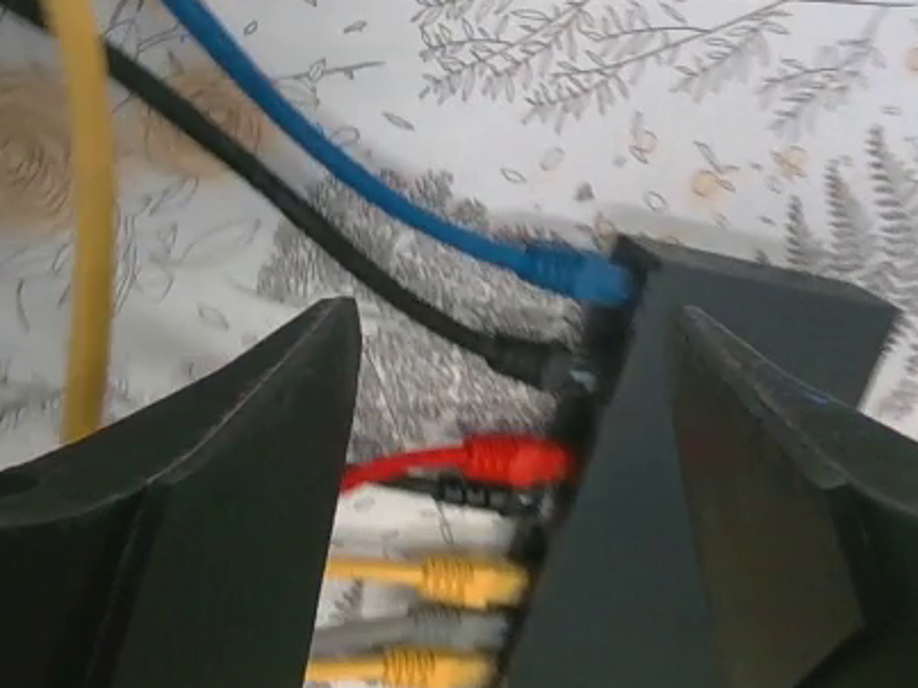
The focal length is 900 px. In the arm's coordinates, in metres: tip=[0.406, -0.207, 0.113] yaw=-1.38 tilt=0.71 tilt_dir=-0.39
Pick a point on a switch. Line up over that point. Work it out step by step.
Switch: pixel (632, 550)
Spot straight below the gripper: (363, 193)
Error right in the image ~ 0.073 m
Error up in the image ~ -0.118 m
Image right, in the arm's axes = (cos(yaw), sin(yaw)) = (cos(-1.38), sin(-1.38)) = (0.190, -0.982)
Image up, in the arm's axes = (-sin(yaw), cos(yaw)) = (0.982, 0.190)
Move = error right * image right + error up * image up = 0.073 * (0.190, -0.982) + (-0.118) * (0.982, 0.190) = (-0.102, -0.094) m
Target = tip + move = (0.406, -0.207) + (-0.102, -0.094) = (0.304, -0.301) m
Length of the move = sqrt((-0.102)**2 + (-0.094)**2) = 0.139 m
Lined up to begin with (within 0.02 m)? 0.139 >= 0.02, so no
